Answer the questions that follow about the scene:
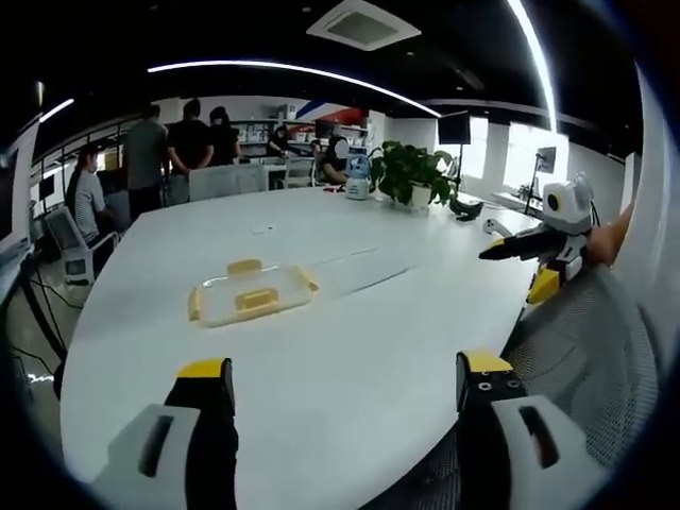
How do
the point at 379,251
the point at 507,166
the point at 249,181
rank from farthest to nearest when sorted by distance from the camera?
the point at 507,166 > the point at 249,181 > the point at 379,251

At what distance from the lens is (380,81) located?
3861 millimetres

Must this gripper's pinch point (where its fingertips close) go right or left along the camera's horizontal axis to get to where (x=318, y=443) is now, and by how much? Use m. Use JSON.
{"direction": "left", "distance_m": 0.021}

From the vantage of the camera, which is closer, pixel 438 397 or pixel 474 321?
pixel 438 397

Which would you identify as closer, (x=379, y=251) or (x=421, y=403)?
(x=421, y=403)

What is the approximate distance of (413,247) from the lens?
552 mm

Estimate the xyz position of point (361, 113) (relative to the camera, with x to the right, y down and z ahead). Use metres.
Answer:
(0.465, -3.975, 5.441)

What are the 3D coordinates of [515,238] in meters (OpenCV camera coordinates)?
(0.257, -0.024, 0.267)

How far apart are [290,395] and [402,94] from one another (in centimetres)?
601.9

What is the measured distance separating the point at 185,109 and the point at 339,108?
15.405ft

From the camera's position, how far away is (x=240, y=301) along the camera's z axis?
270 mm

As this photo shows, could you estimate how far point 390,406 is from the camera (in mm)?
182

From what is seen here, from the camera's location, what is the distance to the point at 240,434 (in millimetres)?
138

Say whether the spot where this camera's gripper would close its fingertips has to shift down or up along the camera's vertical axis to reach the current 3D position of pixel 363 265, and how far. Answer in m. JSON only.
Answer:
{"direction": "up", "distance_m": 0.030}

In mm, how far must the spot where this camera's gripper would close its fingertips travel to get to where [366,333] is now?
165

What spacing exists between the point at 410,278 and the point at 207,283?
371mm

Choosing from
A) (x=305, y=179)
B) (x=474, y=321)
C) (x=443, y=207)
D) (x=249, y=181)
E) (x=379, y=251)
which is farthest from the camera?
(x=305, y=179)

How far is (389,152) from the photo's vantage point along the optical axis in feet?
2.587

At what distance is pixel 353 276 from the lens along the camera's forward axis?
403mm

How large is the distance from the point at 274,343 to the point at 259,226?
1.439ft

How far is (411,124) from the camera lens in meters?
5.516

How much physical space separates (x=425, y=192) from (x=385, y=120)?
6.356 m

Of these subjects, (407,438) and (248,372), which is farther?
(248,372)

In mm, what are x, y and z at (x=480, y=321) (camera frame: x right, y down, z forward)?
(212, 105, 296)

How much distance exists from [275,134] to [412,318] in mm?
4780

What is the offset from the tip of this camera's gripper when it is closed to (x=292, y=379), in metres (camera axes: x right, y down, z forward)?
(-0.052, 0.081, 0.081)

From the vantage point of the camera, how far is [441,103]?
4.341 metres
